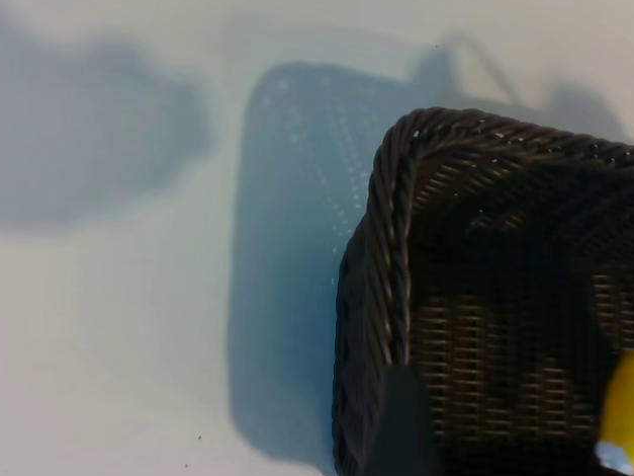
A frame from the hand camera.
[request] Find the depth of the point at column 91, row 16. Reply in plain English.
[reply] The camera is 18.5 centimetres from the point at column 91, row 16.
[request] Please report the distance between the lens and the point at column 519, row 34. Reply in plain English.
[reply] Somewhere near 26.4 centimetres.
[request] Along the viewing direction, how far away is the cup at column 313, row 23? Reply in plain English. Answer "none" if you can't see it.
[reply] none
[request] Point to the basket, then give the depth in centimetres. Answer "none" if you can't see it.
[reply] column 397, row 197, 14.8 centimetres
